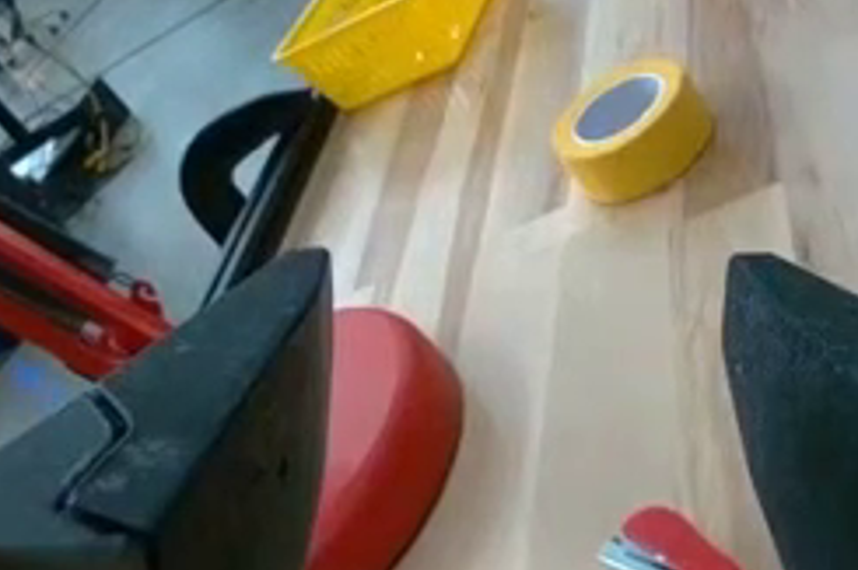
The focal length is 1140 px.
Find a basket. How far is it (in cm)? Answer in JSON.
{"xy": [386, 26], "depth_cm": 66.4}
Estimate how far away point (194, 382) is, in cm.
7.6
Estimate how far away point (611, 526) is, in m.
0.32
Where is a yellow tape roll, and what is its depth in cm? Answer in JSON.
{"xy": [635, 127], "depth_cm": 43.6}
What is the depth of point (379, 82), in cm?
69.3
